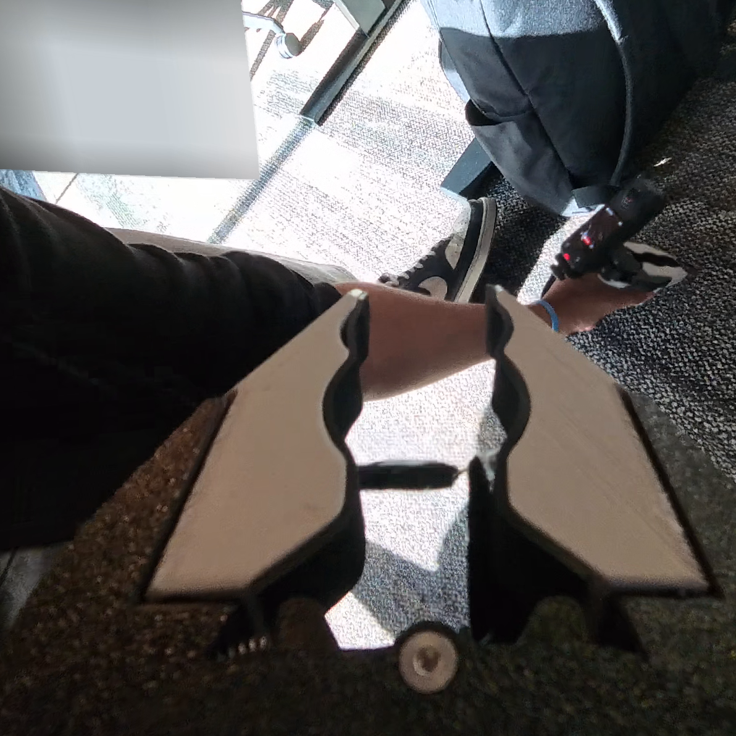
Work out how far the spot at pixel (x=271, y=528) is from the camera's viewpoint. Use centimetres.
about 7.3 centimetres

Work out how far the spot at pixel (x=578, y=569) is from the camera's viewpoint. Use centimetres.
about 6.2 centimetres

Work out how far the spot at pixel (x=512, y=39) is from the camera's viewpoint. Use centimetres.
about 47.9 centimetres

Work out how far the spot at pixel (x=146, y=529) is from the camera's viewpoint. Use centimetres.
about 7.6 centimetres

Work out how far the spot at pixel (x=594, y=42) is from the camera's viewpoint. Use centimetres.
about 48.2 centimetres

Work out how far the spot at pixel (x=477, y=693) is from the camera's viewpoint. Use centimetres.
about 5.0 centimetres

